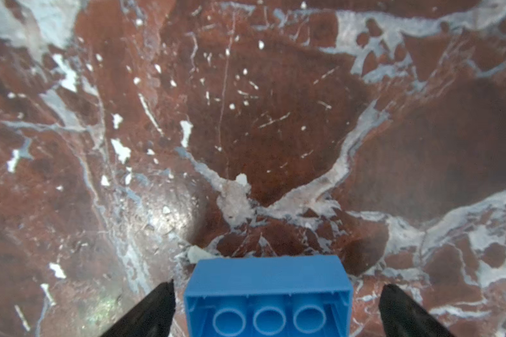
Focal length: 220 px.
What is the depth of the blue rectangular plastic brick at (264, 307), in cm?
8.3
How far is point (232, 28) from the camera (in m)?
0.080
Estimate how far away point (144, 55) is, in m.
0.082
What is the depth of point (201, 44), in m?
0.081
